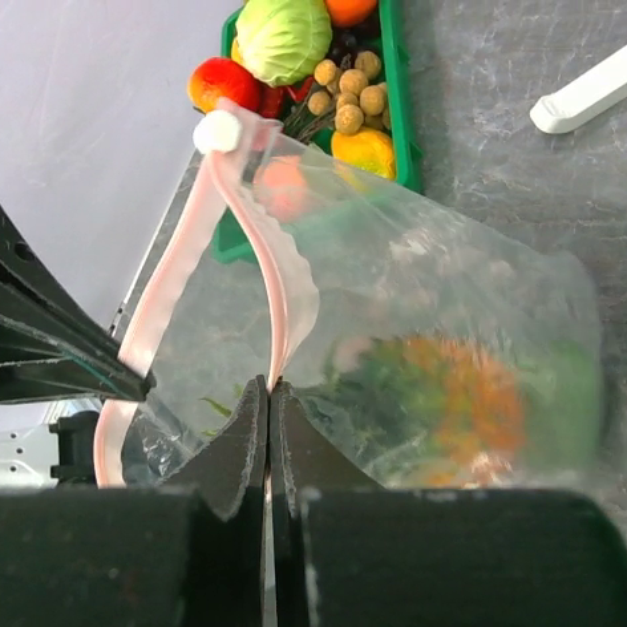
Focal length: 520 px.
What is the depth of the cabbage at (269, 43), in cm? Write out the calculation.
Real size ≈ 9.6 cm
Opposite edges: (235, 43), (330, 43)
Size in the image = 330 − 235 = 95 px
Distance from the camera = focal length × real size / size in the image = 520 × 9.6 / 95 = 52.5 cm
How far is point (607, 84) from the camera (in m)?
0.403
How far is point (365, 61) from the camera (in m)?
0.536
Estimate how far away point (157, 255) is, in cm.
79.9
